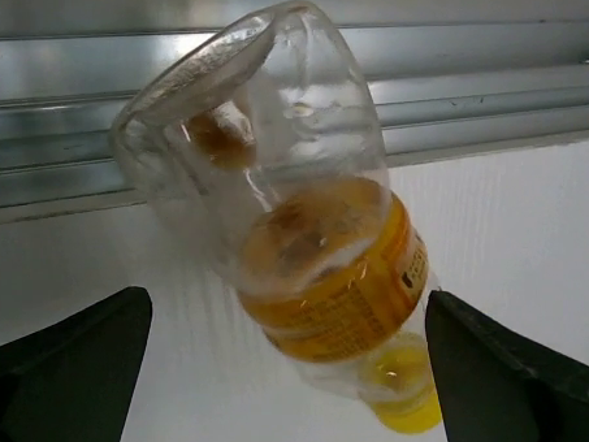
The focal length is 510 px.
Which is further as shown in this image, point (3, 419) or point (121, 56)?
point (121, 56)

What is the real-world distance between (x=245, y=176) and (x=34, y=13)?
0.233ft

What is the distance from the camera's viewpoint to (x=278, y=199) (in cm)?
14.1

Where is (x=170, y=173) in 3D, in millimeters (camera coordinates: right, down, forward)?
(-35, -13, 147)

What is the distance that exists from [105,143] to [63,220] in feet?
0.085

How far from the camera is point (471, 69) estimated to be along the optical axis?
0.658ft

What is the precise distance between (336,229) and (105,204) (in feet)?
0.232

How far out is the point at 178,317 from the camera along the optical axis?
0.171 m

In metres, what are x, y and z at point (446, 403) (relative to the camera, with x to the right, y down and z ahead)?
(0.038, 0.046, 0.125)

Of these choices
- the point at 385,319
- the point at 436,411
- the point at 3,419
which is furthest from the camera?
the point at 436,411

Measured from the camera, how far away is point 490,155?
20.2cm

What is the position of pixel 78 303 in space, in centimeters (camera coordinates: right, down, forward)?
(-6.7, 2.6, 15.8)

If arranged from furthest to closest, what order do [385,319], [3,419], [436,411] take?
1. [436,411]
2. [385,319]
3. [3,419]

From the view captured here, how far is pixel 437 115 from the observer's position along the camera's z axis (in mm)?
198

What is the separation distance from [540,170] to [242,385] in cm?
14.9

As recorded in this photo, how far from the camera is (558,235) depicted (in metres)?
0.226

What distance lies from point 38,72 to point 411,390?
0.151 m

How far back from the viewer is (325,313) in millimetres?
131

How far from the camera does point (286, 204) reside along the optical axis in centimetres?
14.1

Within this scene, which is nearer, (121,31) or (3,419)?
(3,419)

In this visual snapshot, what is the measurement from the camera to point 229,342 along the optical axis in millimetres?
181

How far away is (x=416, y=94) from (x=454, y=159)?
0.094ft
